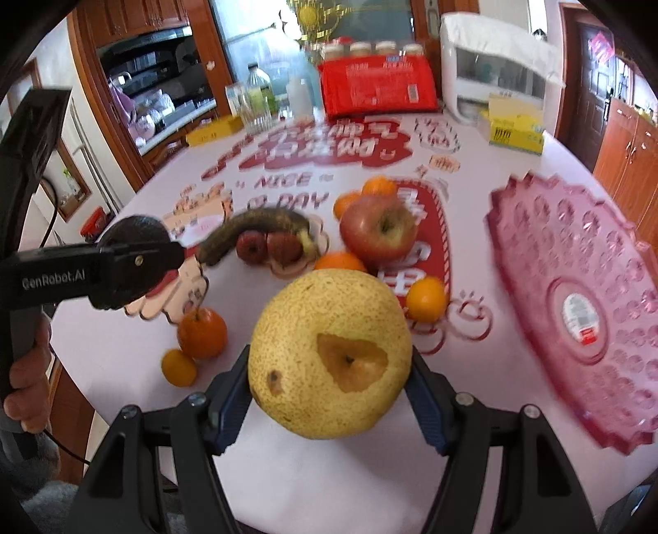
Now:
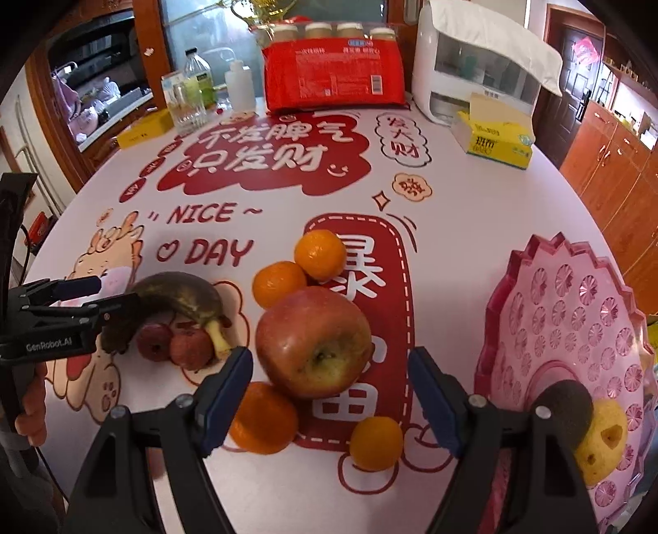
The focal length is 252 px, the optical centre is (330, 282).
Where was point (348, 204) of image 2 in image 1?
[397, 173]
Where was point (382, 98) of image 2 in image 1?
[419, 104]
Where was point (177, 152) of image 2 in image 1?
[250, 145]
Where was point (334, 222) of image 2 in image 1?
hidden
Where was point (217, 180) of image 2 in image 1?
[293, 161]
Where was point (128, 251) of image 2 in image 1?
[218, 207]
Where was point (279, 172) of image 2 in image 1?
[342, 156]
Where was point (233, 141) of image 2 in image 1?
[301, 137]
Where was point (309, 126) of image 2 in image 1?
[362, 126]
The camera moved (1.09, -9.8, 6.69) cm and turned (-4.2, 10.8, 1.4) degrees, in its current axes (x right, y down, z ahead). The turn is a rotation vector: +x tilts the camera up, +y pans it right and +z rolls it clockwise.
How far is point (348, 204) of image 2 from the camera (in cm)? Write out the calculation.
Match in image 1: (397, 173)
Lens distortion: too large to triangulate
Depth by eye: about 25.6 cm
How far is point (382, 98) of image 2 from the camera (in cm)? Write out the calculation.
Match in image 1: (419, 104)
Lens distortion: too large to triangulate
Depth by eye: about 39.8 cm
